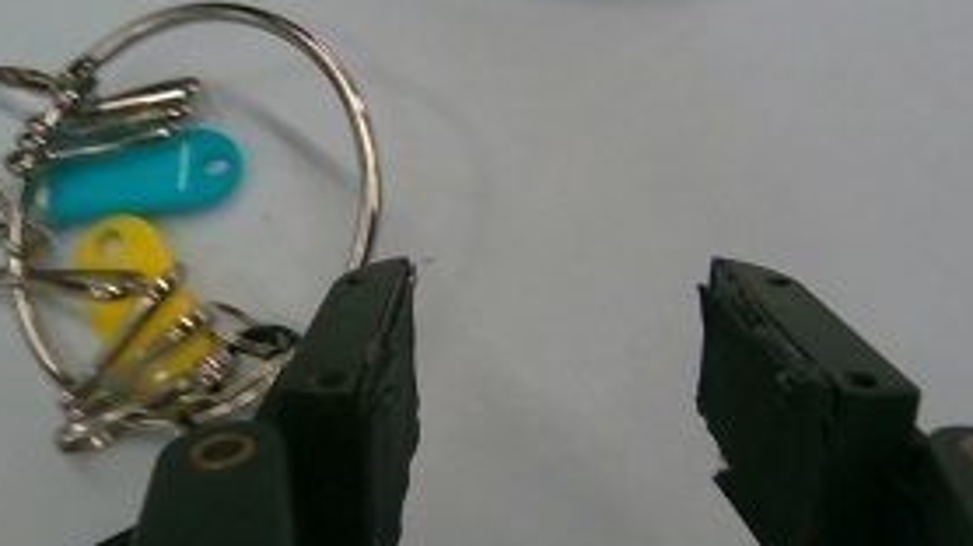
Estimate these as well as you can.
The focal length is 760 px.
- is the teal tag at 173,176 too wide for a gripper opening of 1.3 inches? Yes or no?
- No.
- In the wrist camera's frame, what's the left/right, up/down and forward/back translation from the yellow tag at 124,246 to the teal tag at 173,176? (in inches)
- 0.4 inches right, then 0.6 inches up, then 0.2 inches forward.
